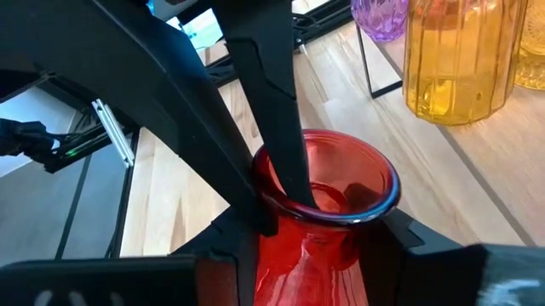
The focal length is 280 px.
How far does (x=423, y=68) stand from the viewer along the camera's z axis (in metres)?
0.176

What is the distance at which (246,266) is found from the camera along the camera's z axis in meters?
0.072

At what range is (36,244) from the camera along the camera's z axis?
6.871ft

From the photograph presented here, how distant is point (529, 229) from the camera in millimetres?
263

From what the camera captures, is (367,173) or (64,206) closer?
(367,173)

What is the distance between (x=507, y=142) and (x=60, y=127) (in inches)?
134.67

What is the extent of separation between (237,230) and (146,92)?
4.0 centimetres

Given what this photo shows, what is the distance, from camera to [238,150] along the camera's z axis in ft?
0.244

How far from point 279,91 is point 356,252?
0.188 ft

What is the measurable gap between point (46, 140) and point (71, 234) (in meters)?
1.679

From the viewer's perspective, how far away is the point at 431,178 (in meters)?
0.324

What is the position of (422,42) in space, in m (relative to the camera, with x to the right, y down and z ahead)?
(0.088, -0.067, 0.166)

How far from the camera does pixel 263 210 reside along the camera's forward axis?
3.32 inches

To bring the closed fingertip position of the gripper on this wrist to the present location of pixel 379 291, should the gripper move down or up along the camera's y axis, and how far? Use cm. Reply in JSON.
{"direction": "down", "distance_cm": 1.9}

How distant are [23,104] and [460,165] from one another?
330.6cm

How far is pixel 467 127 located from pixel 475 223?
120mm

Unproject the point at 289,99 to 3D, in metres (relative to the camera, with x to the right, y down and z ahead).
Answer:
(0.003, -0.014, 0.070)

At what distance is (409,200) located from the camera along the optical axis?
32.1 centimetres

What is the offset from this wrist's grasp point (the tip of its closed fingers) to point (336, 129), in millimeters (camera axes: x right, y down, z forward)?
(77, -55, 305)

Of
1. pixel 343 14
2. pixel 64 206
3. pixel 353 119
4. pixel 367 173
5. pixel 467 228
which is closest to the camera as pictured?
pixel 367 173

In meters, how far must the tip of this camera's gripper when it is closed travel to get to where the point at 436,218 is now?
0.256

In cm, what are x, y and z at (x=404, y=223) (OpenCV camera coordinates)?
(3.5, 1.9, 7.5)

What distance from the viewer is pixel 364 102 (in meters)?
0.421

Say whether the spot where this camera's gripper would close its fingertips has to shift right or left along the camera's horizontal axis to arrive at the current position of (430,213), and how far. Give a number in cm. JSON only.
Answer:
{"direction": "right", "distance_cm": 15.8}

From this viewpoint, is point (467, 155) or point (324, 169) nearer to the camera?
point (324, 169)

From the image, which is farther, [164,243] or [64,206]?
[64,206]

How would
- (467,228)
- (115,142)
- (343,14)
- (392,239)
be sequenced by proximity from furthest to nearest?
(115,142)
(343,14)
(467,228)
(392,239)
